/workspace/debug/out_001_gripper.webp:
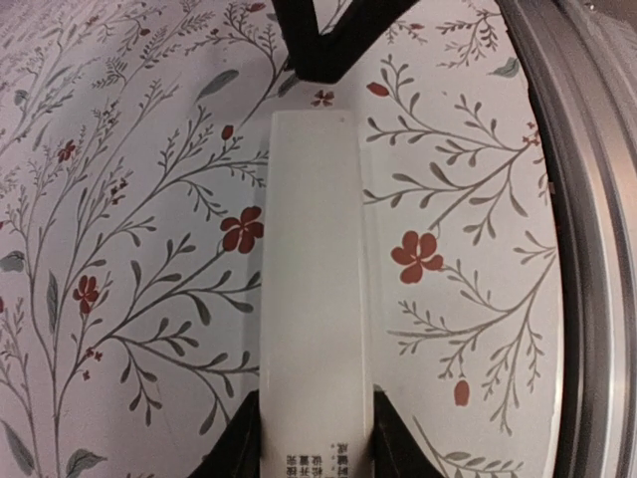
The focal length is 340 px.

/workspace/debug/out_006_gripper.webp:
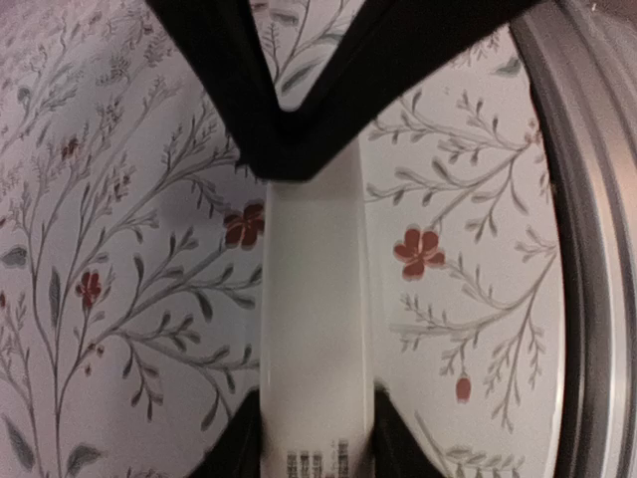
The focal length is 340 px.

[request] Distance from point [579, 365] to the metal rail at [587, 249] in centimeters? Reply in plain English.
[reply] In the real scene, the metal rail at [587, 249] and point [579, 365] are separated by 4.8 cm, point to point.
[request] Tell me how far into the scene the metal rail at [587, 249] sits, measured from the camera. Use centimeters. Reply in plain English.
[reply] The depth at the metal rail at [587, 249] is 11.0 cm.
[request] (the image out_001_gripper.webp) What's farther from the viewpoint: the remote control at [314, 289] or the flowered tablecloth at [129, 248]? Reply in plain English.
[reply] Of the remote control at [314, 289] and the flowered tablecloth at [129, 248], the one with the larger depth is the flowered tablecloth.
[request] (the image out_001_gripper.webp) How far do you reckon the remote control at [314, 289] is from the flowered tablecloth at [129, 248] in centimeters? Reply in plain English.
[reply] The segment joining the remote control at [314, 289] and the flowered tablecloth at [129, 248] has a length of 8.4 cm.
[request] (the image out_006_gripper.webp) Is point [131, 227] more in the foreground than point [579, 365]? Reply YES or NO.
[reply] NO
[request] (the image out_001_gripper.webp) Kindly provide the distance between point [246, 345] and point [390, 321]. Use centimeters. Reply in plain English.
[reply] Measured point to point, point [246, 345] and point [390, 321] are 4.8 cm apart.
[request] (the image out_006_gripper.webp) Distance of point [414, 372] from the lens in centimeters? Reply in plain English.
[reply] The range from the camera to point [414, 372] is 9.9 cm.
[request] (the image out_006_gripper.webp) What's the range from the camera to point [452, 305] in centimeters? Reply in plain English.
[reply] The z-distance from the camera to point [452, 305] is 10.6 cm.
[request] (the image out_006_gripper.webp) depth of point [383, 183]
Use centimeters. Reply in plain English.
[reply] Seen from the camera, point [383, 183] lies at a depth of 12.5 cm.
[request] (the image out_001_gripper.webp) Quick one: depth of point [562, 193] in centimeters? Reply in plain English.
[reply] The range from the camera to point [562, 193] is 12.0 cm.
